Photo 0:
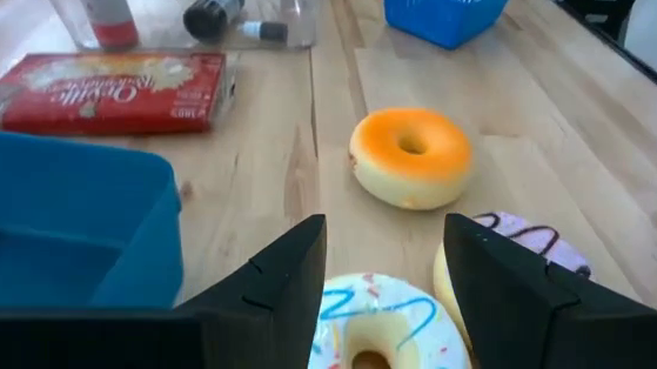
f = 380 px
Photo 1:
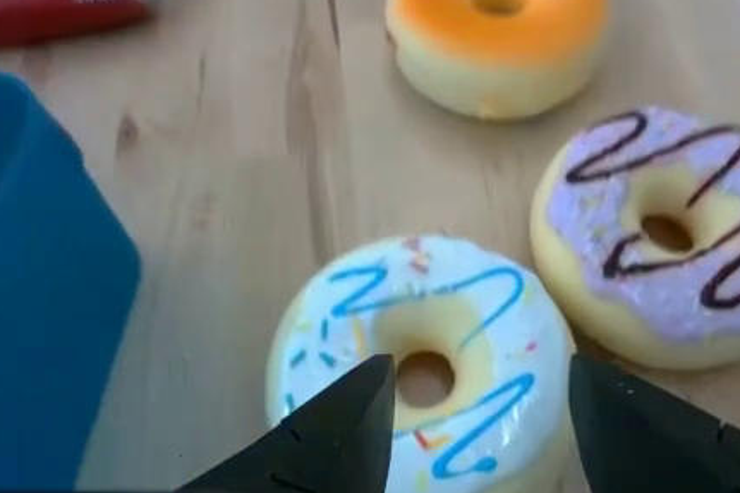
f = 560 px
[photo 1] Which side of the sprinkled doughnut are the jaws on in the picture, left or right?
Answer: Left
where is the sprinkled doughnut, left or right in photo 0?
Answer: Right
